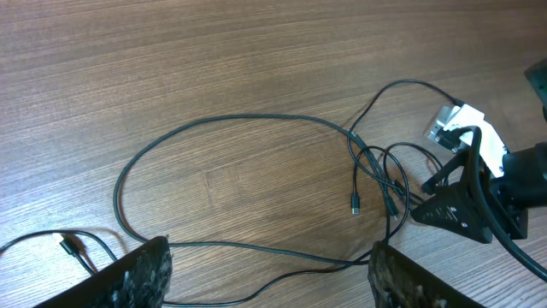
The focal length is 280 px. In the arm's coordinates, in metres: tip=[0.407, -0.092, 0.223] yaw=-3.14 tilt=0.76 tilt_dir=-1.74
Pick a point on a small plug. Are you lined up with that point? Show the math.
Small plug: at (355, 204)
Where the gripper would land if it went straight down: (238, 242)
Error right in the image ≈ 0.146 m
Error up in the image ≈ 0.048 m
Image right, in the arm's axes = (cos(yaw), sin(yaw)) = (cos(-3.14), sin(-3.14)) = (-1.000, -0.002)
Image up, in the arm's axes = (-sin(yaw), cos(yaw)) = (0.002, -1.000)
Move = error right × image right + error up × image up = 0.146 × (-1.000, -0.002) + 0.048 × (0.002, -1.000) = (-0.146, -0.048) m
Target = tip + move = (0.407, -0.092) + (-0.146, -0.048) = (0.261, -0.140) m
Length of the move = √((-0.146)² + (-0.048)²) = 0.154 m
Lined up (within 0.02 m)? 0.154 ≥ 0.02, so no
